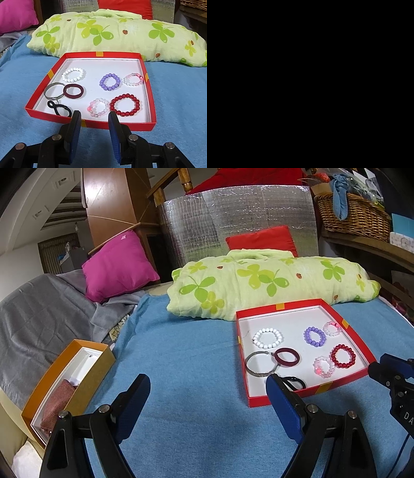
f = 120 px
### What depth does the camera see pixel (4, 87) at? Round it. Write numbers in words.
thirty-three centimetres

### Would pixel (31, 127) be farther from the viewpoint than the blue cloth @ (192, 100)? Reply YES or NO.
NO

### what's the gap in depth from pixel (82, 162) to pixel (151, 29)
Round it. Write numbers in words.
twenty-two centimetres

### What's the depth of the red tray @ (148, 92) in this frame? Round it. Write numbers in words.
twenty-seven centimetres

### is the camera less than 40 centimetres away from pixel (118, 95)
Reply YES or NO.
YES

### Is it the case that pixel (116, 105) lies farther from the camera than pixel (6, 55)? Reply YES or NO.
NO

